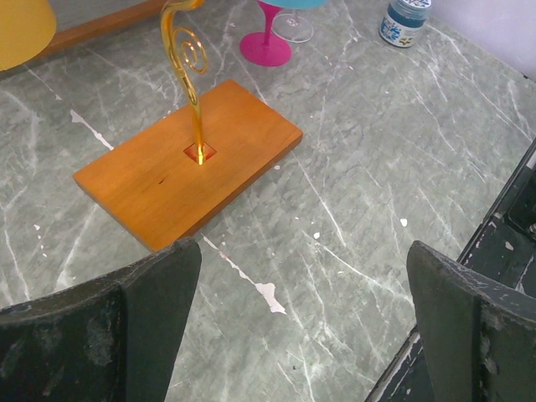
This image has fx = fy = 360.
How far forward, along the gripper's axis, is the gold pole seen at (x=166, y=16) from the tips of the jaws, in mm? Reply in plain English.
The remaining forward travel before the fingers are even with the gold pole seen at (x=166, y=16) is 193 millimeters.

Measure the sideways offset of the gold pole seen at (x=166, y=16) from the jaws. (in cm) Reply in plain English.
To be in line with the gold pole seen at (x=166, y=16), the fingertips should slide 10.8 centimeters to the left.

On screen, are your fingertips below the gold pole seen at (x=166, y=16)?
Yes.

